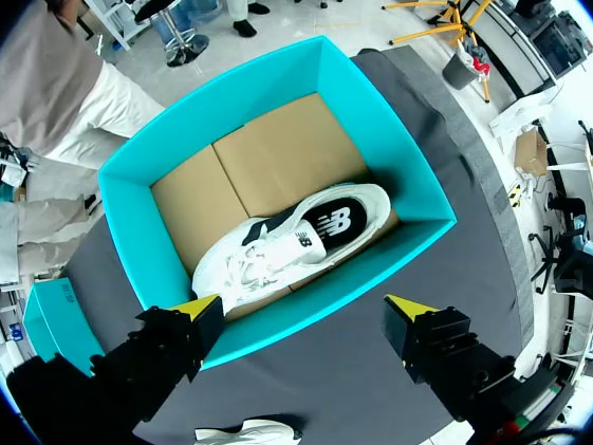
In this picture, how far from the camera is the spot at column 424, row 178?
approx. 9.0 inches

In the actual world, the spot at column 424, row 178 is how far from the spot at column 459, row 92?
approx. 68.9 inches

Distance of the spot at column 423, row 200 from the lens?
approx. 10.0 inches

Does the spot at column 218, row 219 lie beyond 6 inches of the camera? Write 1 for yes and 0 for no.
1

At what distance from the camera does the spot at column 186, row 215 appear?
approx. 13.5 inches

Along the viewing direction, how far away is the spot at column 459, row 92?
approx. 45.9 inches

What is the distance between the camera and the spot at column 282, row 344?
approx. 13.4 inches

Distance of the spot at column 207, row 92 from the lens?
approx. 9.0 inches

